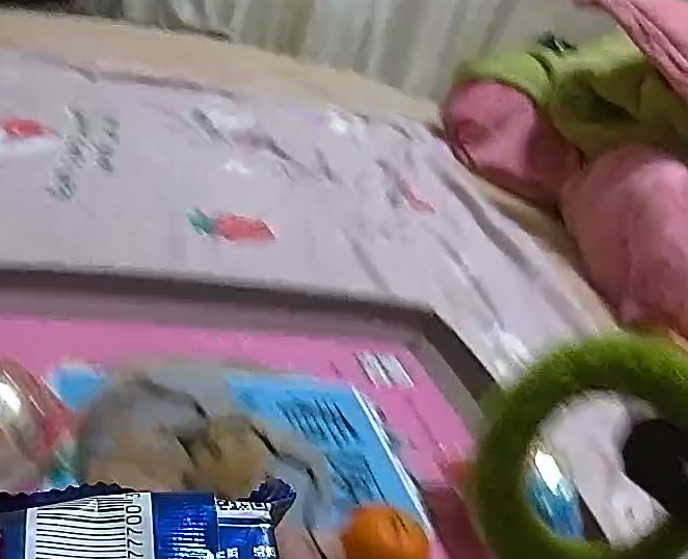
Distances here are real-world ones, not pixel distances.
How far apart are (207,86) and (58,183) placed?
0.462 meters

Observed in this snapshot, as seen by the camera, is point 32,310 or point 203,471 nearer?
point 203,471

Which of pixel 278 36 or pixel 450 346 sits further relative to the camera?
pixel 278 36

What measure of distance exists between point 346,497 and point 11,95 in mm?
646

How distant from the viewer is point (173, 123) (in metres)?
0.723

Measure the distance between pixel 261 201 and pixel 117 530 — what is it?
1.712 ft

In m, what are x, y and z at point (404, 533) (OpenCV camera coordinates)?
(0.026, 0.092, 0.226)

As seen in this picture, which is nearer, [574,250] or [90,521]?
[90,521]

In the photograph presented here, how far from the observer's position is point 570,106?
0.978 meters

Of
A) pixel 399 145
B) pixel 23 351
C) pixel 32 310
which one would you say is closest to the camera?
pixel 23 351

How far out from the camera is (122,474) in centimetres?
18.9

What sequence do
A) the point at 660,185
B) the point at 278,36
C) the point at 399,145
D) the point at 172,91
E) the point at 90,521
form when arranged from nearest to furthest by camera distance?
the point at 90,521
the point at 660,185
the point at 172,91
the point at 399,145
the point at 278,36

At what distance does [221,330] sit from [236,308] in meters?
0.017

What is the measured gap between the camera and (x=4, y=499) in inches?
3.67

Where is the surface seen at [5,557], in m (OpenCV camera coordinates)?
(-0.052, 0.043, 0.083)

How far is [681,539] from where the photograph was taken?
144 mm

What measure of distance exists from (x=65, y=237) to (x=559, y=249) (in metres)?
0.652

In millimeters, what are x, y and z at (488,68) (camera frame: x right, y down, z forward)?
(291, -398, 1151)

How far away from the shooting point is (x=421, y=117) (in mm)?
1324

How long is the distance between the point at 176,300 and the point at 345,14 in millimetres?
2743

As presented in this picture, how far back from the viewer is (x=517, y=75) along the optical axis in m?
1.106

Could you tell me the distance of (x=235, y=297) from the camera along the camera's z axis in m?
0.383

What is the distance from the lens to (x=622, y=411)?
1.581 ft
